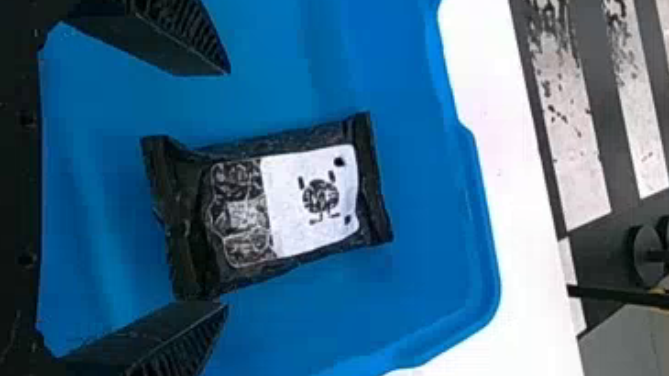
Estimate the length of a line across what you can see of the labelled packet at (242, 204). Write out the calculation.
Actual span ≈ 12.9 cm
Edges: (160, 221), (378, 178)
Span in the image = √((378 - 160)² + (221 - 178)²) = 222 px
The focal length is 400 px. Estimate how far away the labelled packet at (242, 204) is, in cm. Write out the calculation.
Distance = focal length × actual span / span in the image = 400 × 12.9 / 222 = 23.2 cm
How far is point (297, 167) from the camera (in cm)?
23.0
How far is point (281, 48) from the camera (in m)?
0.265
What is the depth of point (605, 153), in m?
1.957
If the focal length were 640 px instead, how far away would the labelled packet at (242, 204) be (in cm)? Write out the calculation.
Distance = focal length × actual span / span in the image = 640 × 12.9 / 222 = 37.2 cm
